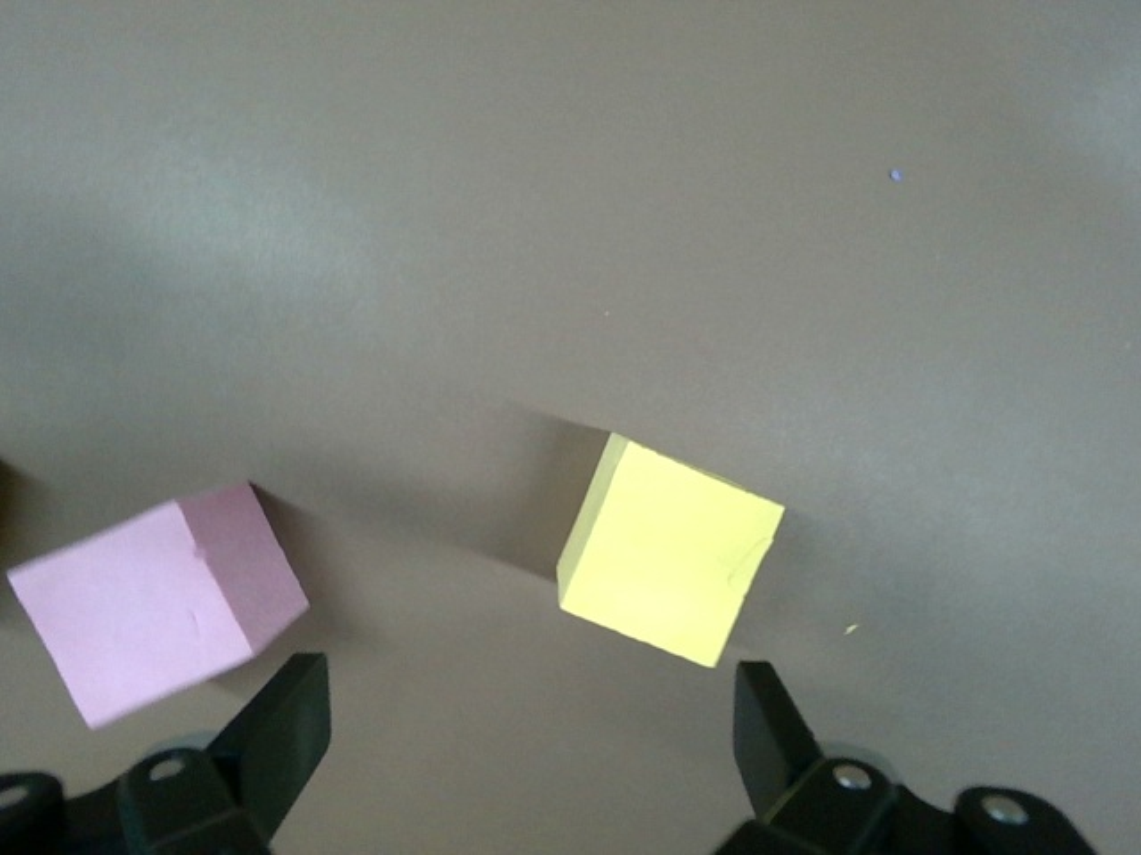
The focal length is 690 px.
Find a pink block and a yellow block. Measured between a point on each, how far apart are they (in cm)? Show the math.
Pink block: at (152, 599), depth ≈ 23.4 cm
Yellow block: at (671, 551), depth ≈ 23.9 cm
Offset in the image plane ≈ 17.8 cm
Depth offset = 23.9 − 23.4 = 0.5 cm
Straight-line distance = √(offset in the image plane² + depth offset²) = √(17.8² + 0.5²) = 17.8 cm
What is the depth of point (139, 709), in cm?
29.6
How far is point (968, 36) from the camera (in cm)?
29.0
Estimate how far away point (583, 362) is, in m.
0.293
